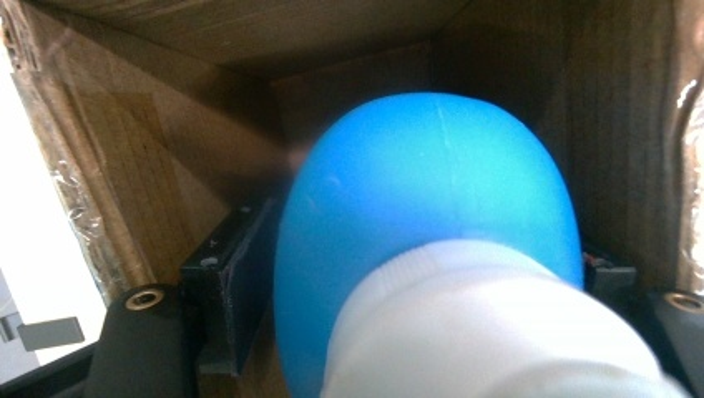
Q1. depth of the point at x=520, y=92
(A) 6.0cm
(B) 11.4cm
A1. B

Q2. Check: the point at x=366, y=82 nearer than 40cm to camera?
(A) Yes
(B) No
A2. A

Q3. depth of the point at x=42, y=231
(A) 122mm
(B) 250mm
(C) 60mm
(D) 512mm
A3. B

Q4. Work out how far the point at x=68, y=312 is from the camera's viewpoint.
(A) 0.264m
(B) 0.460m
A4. A

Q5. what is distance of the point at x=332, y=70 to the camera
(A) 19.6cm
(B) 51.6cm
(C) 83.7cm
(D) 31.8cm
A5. A

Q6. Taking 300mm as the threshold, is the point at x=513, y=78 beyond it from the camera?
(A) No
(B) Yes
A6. A

